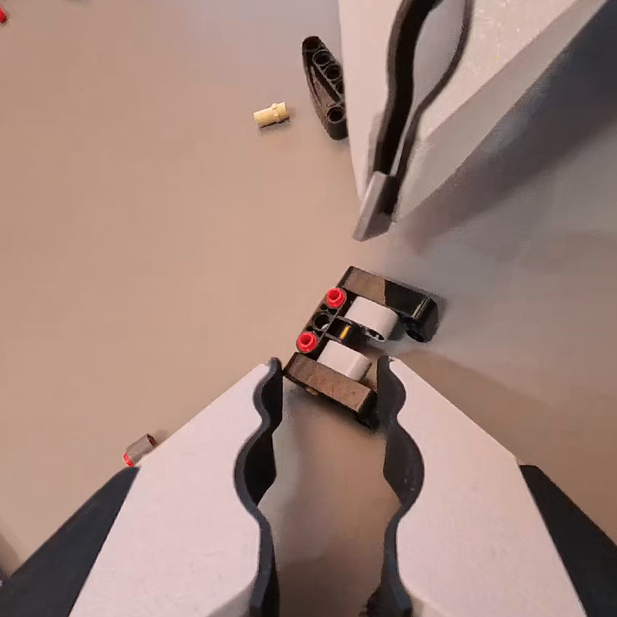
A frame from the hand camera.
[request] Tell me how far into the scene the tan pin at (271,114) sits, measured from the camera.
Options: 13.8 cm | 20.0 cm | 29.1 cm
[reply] 20.0 cm
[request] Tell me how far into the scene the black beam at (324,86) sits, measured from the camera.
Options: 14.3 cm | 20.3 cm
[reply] 20.3 cm
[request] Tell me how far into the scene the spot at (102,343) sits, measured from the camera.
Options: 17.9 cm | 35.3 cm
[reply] 17.9 cm
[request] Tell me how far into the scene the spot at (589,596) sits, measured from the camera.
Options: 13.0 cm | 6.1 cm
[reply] 6.1 cm
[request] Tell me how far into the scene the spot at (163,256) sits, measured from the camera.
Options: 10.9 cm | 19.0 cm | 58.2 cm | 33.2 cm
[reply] 19.0 cm
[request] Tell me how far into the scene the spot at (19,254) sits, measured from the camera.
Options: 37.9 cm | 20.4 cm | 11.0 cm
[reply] 20.4 cm
